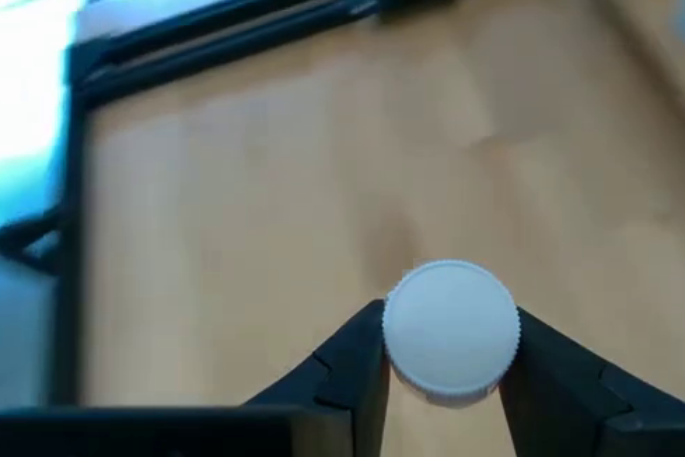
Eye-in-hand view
The real width of the bottle at [451, 332] is roughly 2.7 centimetres.
The depth of the bottle at [451, 332] is 8.6 centimetres.
